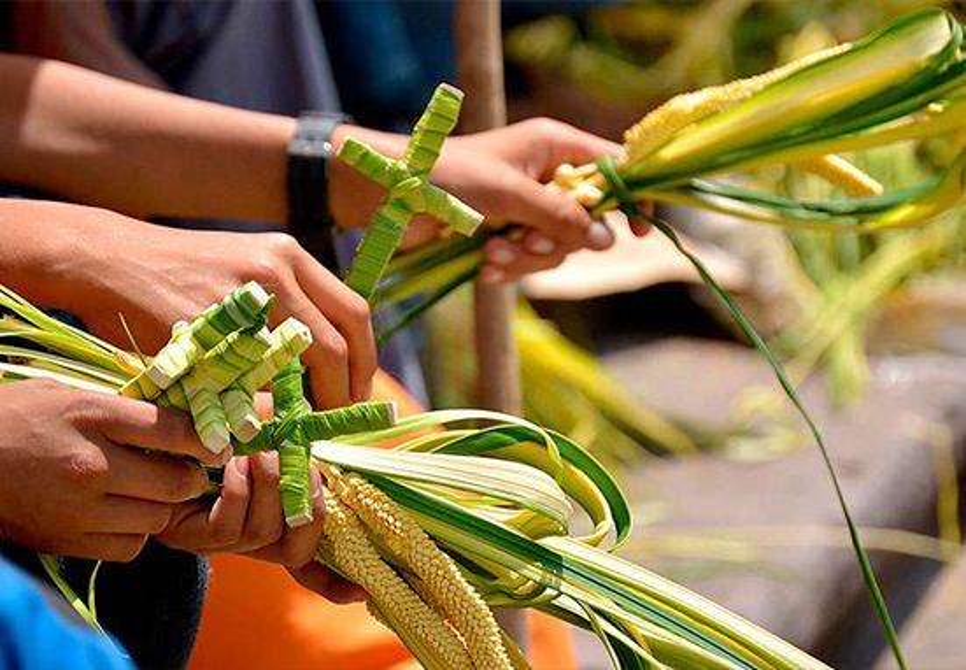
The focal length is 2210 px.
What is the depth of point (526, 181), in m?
0.954
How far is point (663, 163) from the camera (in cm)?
95.4
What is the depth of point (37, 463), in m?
0.688
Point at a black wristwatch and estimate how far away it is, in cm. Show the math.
Location: (312, 185)
Edge pixels: (312, 113), (319, 262)
Size in pixels = sqrt((319 - 312)**2 + (262 - 113)**2) = 149 px
Physical size ~ 6.5 cm
Depth = focal length * physical size / size in pixels = 2210 * 6.5 / 149 = 96.4 cm
